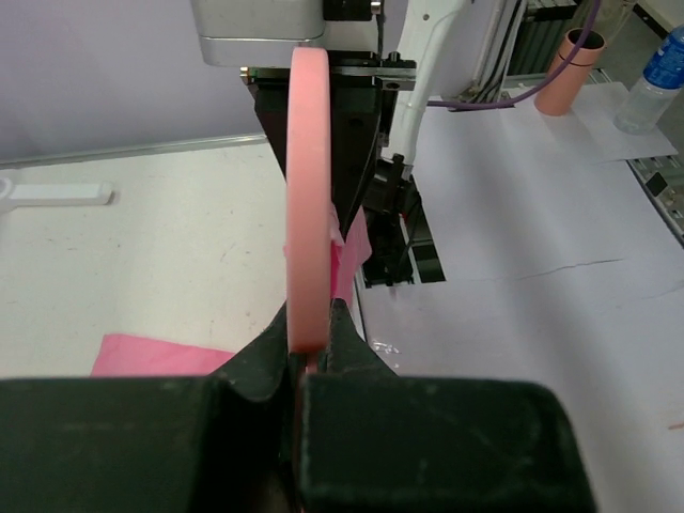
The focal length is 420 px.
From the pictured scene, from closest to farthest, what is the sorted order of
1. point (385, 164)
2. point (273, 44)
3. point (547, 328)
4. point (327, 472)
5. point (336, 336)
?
point (327, 472) < point (336, 336) < point (273, 44) < point (385, 164) < point (547, 328)

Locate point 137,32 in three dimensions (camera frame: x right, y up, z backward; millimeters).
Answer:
(-300, 347, -632)

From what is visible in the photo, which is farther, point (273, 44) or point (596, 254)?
point (596, 254)

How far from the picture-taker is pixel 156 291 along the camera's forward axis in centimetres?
58.4

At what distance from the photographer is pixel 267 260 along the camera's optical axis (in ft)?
2.006

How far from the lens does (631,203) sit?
669mm

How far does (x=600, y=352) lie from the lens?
21.02 inches

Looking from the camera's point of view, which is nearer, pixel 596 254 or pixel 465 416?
pixel 465 416

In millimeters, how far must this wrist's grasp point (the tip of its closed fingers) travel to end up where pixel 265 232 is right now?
503

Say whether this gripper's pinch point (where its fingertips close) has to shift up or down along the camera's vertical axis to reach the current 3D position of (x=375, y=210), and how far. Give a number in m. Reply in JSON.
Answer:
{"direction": "up", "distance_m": 0.083}

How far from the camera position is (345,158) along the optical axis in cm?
21.6

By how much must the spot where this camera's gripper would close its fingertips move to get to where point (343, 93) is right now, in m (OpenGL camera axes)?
(0.010, 0.091, -0.037)

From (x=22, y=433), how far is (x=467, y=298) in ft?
1.919

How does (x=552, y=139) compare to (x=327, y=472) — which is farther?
(x=552, y=139)

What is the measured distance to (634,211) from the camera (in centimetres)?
66.1

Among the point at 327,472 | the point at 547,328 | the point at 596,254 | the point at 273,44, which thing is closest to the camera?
the point at 327,472

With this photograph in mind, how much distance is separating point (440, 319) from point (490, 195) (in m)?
0.245

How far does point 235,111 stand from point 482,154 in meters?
0.448

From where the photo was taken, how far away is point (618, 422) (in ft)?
1.598

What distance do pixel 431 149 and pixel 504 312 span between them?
321mm

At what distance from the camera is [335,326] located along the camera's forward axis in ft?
0.366

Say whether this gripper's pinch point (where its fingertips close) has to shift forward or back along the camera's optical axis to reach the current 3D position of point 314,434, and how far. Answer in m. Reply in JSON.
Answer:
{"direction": "back", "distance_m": 0.117}

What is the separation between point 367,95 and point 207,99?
639 mm

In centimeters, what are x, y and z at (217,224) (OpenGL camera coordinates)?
(-18.0, 5.5, -64.7)

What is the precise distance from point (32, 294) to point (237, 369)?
64.2 cm

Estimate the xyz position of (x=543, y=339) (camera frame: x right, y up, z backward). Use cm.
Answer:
(27.4, -10.3, -54.4)

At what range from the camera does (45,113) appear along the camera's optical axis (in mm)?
717
